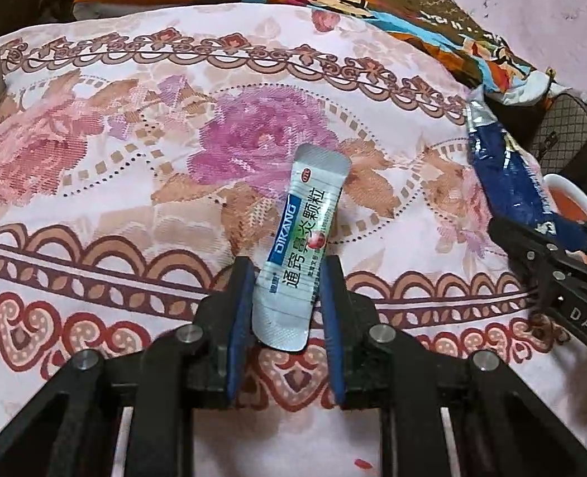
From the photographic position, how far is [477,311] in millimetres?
152

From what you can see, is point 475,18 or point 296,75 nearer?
point 296,75

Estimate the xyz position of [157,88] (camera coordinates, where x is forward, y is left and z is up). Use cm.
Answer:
(16.4, 7.5, 8.0)

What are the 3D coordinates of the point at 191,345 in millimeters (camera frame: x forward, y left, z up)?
(75, 23, -25)

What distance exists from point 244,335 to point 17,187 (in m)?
0.122

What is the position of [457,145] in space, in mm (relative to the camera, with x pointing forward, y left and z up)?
(220, -118, 63)

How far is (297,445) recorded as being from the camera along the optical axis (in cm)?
10.3

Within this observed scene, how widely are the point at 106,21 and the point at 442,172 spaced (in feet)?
0.919

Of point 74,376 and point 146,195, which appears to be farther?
point 146,195

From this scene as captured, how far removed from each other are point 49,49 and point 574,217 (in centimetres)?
65.7

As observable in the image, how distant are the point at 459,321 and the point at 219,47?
20.9 centimetres

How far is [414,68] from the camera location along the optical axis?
0.800 feet

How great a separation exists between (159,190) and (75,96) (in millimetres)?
91

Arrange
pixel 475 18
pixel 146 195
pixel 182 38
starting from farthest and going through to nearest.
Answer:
pixel 475 18, pixel 182 38, pixel 146 195

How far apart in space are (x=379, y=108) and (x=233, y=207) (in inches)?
5.06

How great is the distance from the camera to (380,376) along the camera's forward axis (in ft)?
0.236

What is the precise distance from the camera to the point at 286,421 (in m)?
0.106

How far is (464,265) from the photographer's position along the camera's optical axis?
0.163m

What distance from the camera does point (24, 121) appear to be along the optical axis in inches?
5.53

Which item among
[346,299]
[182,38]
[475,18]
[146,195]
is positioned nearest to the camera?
[346,299]

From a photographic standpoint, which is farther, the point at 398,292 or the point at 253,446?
the point at 398,292

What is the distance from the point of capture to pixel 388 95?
0.694 feet

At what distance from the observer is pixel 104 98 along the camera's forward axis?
0.156 m
